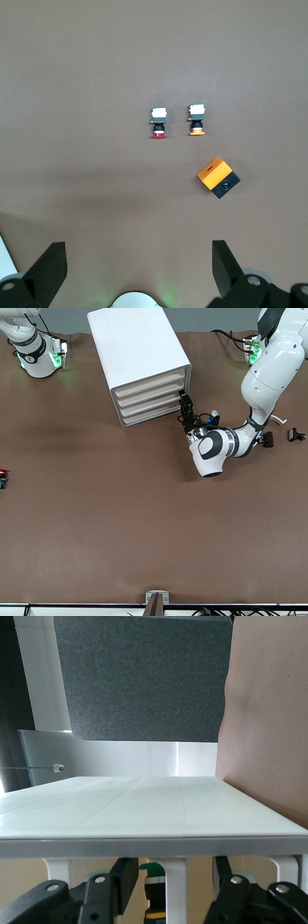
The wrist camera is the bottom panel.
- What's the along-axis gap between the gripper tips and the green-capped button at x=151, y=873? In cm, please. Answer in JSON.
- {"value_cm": 5.5}
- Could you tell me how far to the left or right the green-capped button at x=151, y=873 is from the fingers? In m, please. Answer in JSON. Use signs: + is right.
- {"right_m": -0.023}
